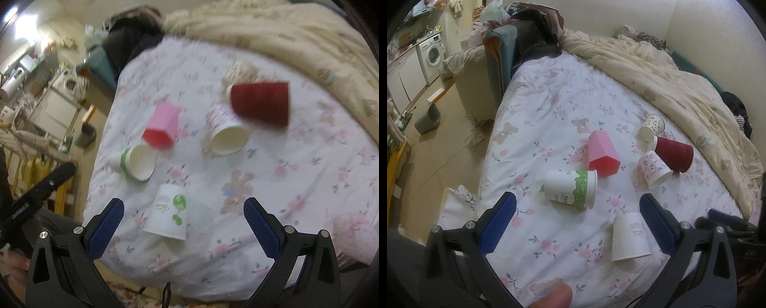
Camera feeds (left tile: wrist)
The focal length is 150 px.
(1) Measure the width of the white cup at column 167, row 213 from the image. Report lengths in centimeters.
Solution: Around 5.5cm
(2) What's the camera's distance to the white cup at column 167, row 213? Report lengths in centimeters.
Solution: Around 19.6cm
